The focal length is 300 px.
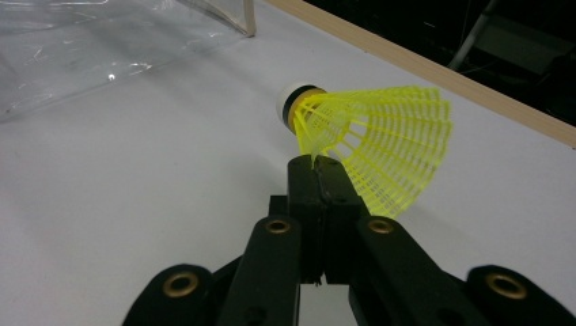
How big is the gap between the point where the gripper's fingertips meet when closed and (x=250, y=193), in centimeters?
7.1

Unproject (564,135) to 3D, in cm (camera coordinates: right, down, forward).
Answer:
(27.5, -2.7, 29.2)

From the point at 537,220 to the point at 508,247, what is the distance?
0.037 metres

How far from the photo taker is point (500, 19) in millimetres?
1167

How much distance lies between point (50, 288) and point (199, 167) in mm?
90

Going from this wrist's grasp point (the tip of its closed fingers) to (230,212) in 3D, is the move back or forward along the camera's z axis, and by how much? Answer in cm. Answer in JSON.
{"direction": "forward", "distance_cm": 5.3}

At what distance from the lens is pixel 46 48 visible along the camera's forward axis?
246 mm

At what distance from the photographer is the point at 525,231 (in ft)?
0.596

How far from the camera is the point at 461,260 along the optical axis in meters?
0.163

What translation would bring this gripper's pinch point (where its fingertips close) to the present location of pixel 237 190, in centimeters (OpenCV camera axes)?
(-3.9, 1.0, 6.3)

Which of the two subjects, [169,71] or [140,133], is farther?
[169,71]

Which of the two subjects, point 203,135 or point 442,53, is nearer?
point 203,135

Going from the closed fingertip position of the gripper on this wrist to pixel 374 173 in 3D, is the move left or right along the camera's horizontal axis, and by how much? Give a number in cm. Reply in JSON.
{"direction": "right", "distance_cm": 2.9}

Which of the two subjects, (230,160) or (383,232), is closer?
(383,232)

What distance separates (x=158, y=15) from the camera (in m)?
0.309

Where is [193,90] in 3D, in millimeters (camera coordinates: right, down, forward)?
(-74, -57, 233)

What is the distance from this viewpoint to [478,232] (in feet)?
0.580

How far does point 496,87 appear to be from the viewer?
1.499m

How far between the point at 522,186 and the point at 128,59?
0.322 metres

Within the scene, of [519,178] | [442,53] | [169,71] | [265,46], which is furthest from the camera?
[442,53]

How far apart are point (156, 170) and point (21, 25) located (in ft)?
0.726

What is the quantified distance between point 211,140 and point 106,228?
8.1cm

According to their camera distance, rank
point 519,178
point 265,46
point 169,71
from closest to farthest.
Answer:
point 519,178, point 169,71, point 265,46

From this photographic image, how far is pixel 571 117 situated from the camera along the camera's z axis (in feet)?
2.360

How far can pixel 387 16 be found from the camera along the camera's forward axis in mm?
1661

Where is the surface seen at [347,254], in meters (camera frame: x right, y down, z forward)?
(0.016, 0.025, 0.079)

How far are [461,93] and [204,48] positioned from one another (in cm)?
27.0
